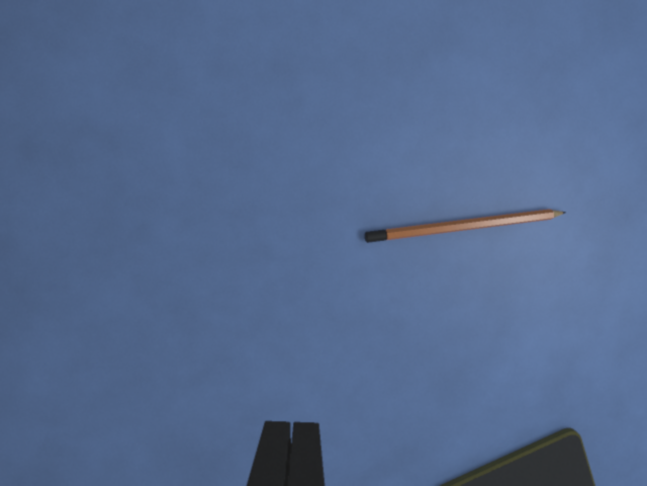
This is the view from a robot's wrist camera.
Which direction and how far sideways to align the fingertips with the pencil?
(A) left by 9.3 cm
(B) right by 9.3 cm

B

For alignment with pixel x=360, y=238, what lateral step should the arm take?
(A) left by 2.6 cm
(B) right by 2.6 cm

B

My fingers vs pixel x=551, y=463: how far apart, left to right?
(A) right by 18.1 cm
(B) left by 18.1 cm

A

